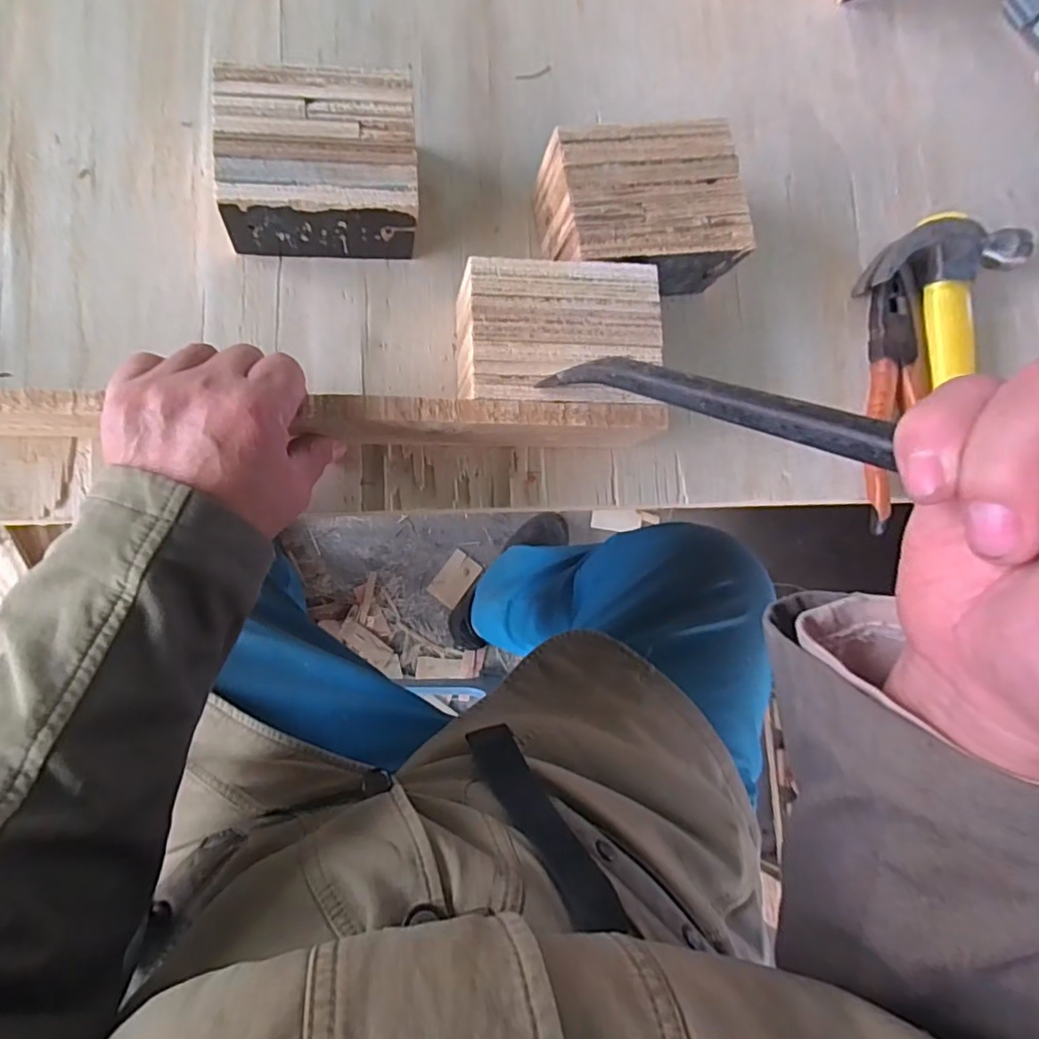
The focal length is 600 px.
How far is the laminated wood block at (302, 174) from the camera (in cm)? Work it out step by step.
Edge pixels: (213, 161), (418, 161)
Actual size ≈ 13.4 cm
Apparent size = 418 − 213 = 205 px
Distance = focal length × actual size ÷ apparent size = 600 × 13.4 ÷ 205 = 39.2 cm
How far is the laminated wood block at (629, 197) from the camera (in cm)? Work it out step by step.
Edge pixels: (533, 207), (749, 207)
Actual size ≈ 14.9 cm
Apparent size = 749 − 533 = 216 px
Distance = focal length × actual size ÷ apparent size = 600 × 14.9 ÷ 216 = 41.4 cm
